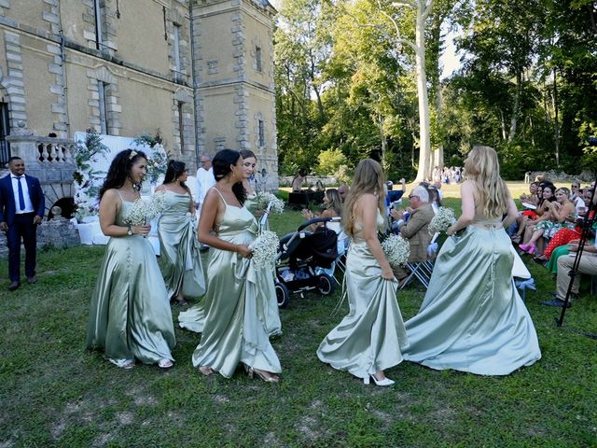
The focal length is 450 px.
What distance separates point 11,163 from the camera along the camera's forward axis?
701 cm

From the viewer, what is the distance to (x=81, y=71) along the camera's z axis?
16891mm

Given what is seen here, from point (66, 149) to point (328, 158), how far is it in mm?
27445

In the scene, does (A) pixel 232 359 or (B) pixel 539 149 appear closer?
(A) pixel 232 359

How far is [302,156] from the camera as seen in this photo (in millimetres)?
45156

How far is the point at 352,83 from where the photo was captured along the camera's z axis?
4031 cm

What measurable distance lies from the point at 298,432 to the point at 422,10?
27108 millimetres

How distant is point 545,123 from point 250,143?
109 ft

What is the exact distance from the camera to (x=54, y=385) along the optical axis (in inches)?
154

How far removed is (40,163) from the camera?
39.7 feet

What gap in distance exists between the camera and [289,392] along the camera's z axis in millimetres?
3699

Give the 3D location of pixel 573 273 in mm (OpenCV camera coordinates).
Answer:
(3304, 589, 5371)

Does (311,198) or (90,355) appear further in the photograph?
(311,198)

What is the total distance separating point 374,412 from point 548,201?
276 inches

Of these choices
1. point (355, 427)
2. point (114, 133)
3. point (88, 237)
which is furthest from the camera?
point (114, 133)

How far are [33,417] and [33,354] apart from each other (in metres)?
1.39

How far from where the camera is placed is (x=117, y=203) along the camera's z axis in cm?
414

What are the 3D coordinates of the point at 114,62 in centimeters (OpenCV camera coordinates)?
(-755, -664, 1831)

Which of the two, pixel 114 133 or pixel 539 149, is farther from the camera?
pixel 539 149

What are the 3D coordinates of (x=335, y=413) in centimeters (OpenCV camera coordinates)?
(28, 143, 338)

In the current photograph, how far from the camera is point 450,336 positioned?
434 cm

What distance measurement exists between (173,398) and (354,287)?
1.76 meters

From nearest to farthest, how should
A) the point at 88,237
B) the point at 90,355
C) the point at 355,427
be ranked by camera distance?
1. the point at 355,427
2. the point at 90,355
3. the point at 88,237
